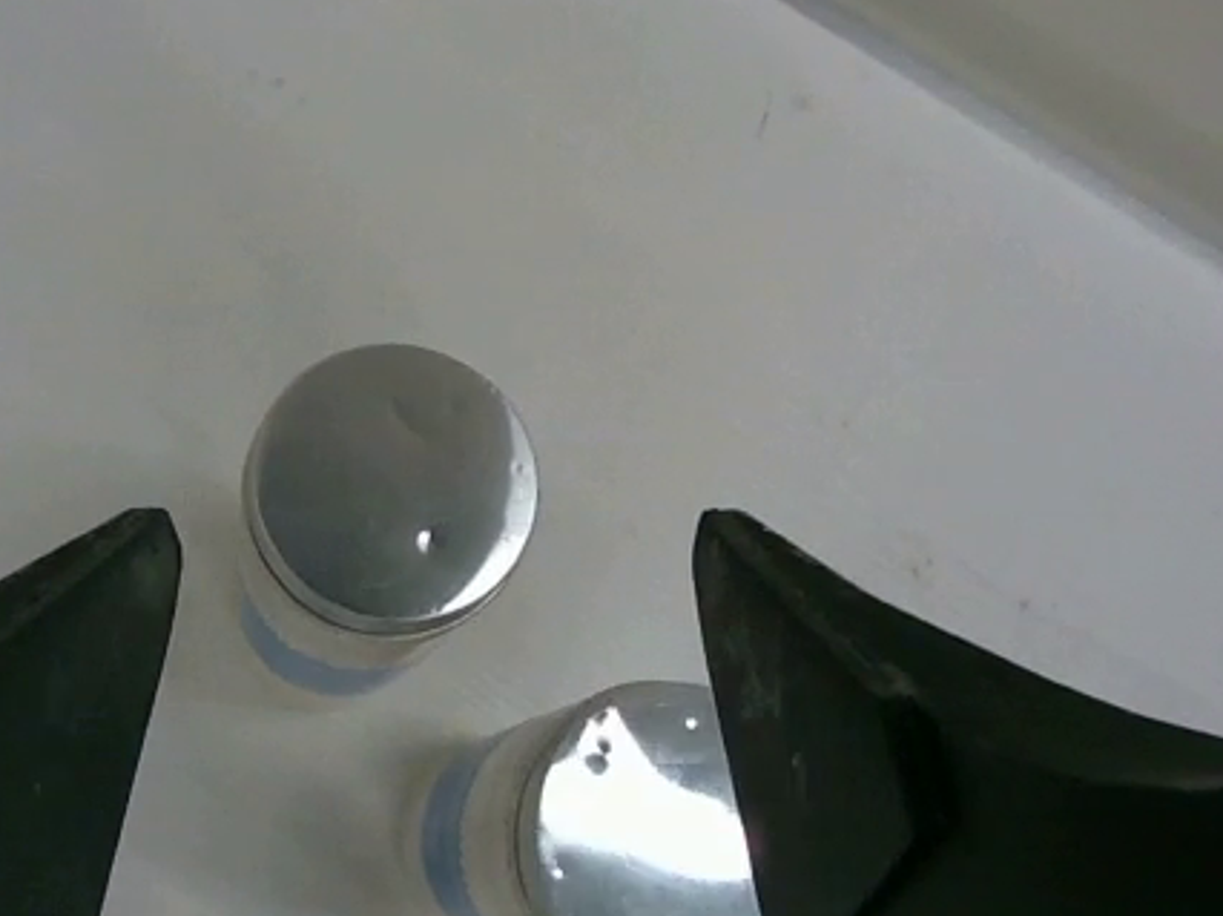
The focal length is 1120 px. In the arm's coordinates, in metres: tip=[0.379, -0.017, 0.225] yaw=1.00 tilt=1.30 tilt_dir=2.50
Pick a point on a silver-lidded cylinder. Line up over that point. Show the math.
Silver-lidded cylinder: at (389, 495)
Spot straight below the gripper: (345, 648)
Offset right in the picture ≈ 0.005 m
Offset up in the picture ≈ 0.027 m
Picture right, in the arm's axes = (cos(yaw), sin(yaw)) = (cos(1.00), sin(1.00)) = (0.540, 0.841)
Picture up, in the arm's axes = (-sin(yaw), cos(yaw)) = (-0.841, 0.540)
Move = offset right × picture right + offset up × picture up = 0.005 × (0.540, 0.841) + 0.027 × (-0.841, 0.540) = (-0.020, 0.019) m
Target = tip + move = (0.379, -0.017) + (-0.020, 0.019) = (0.359, 0.002) m
Distance to move = √((-0.020)² + 0.019²) = 0.028 m
Lined up already (within 0.02 m)? 0.028 ≥ 0.02, so no
